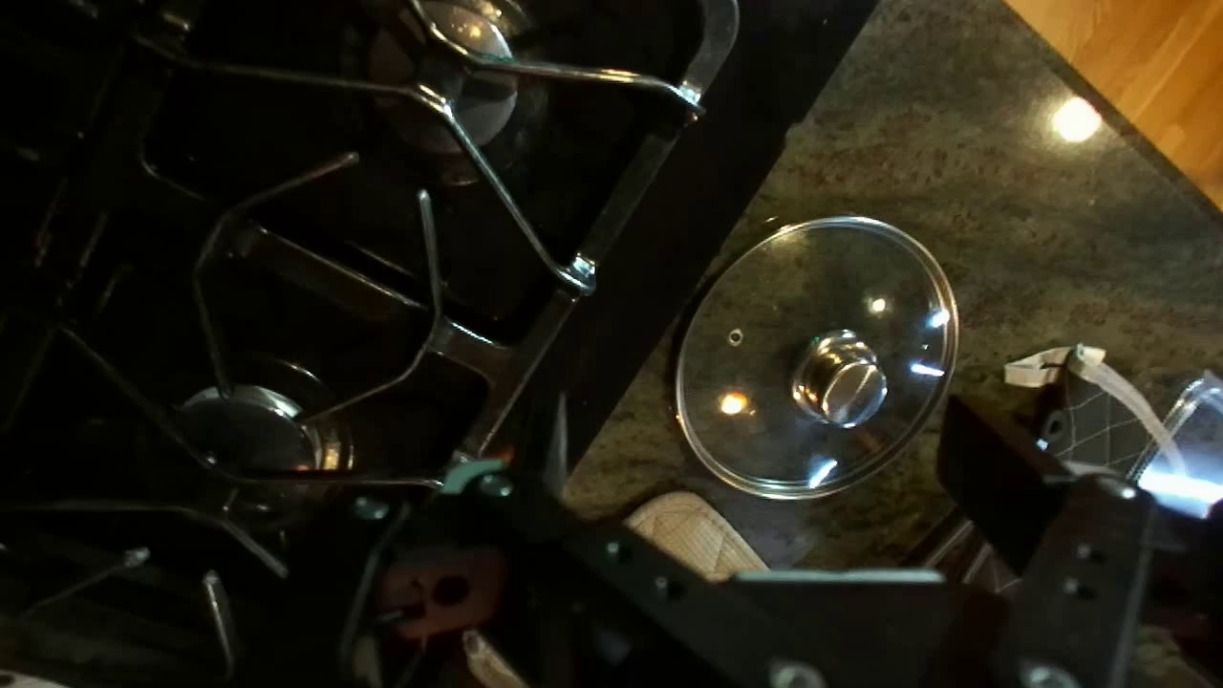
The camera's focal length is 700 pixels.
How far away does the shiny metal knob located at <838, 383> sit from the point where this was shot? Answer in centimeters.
About 40.8 cm.
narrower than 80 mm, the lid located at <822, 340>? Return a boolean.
False
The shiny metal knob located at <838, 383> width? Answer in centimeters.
About 5.4 cm.
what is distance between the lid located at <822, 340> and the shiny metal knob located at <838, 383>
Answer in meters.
About 0.037 m.
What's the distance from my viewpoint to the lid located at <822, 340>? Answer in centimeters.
About 43.4 cm.
